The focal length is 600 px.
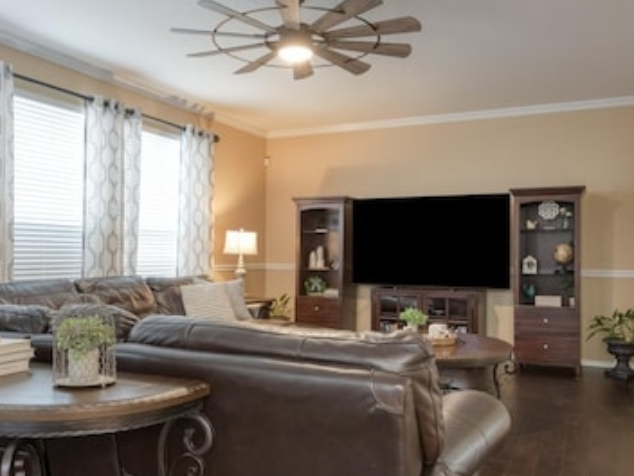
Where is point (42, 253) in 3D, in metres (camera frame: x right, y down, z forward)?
(-2.28, 0.13, 4.87)

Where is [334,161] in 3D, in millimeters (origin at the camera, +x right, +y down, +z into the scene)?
(206, -979, 7753)

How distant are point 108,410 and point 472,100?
574cm

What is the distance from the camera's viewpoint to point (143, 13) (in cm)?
416

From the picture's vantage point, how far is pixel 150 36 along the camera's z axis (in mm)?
4611

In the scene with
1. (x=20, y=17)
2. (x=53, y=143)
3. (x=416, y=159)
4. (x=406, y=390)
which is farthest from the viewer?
(x=416, y=159)

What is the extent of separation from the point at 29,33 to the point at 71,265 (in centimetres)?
190

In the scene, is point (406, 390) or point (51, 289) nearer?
point (406, 390)

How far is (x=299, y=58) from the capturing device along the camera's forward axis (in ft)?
12.8

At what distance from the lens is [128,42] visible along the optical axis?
4.73 meters

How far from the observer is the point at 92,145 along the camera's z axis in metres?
5.24

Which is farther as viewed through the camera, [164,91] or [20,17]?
[164,91]

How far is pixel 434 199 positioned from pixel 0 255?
4.59 metres

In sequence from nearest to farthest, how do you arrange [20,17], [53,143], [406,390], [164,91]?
[406,390] → [20,17] → [53,143] → [164,91]

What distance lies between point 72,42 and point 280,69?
5.74ft

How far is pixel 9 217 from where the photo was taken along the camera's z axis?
4.46 metres

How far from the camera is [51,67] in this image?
4.96m

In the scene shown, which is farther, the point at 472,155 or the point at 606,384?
the point at 472,155

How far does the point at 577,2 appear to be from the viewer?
4.02 metres

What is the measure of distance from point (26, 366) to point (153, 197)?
4.37 m

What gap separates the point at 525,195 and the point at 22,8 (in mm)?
4876

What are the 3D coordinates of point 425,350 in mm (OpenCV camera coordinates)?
(317, 332, 1770)

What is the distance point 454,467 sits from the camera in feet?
5.91
